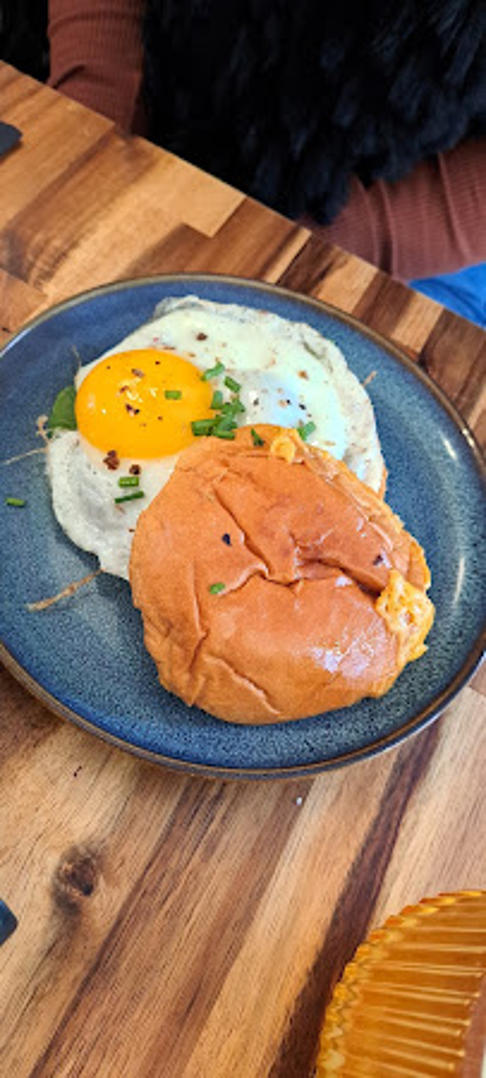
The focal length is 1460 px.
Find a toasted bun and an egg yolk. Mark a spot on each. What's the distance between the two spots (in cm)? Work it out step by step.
Toasted bun: at (276, 580), depth: about 49.2 cm
Egg yolk: at (142, 403), depth: about 54.5 cm
Gap across the image: about 8.1 cm
Depth gap = 54.5 - 49.2 = 5.3 cm
Distance = sqrt(gap across the image^2 + depth gap^2) = sqrt(8.1^2 + 5.3^2) = 9.7 cm
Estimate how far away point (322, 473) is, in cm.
51.5
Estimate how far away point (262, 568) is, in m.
0.491
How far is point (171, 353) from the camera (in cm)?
56.3
